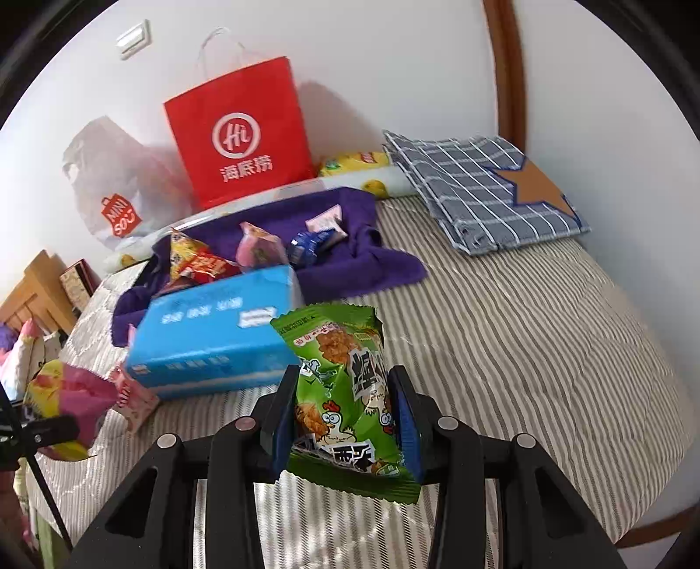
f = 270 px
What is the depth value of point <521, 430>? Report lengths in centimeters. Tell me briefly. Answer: That's 14.5 cm.
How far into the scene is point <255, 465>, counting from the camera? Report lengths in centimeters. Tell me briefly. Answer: 6.3 cm, roughly.
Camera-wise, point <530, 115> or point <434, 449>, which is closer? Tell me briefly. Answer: Point <434, 449>, it seems.
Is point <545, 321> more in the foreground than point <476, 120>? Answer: yes
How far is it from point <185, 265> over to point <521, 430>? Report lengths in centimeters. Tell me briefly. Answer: Around 39.4 cm, point to point.
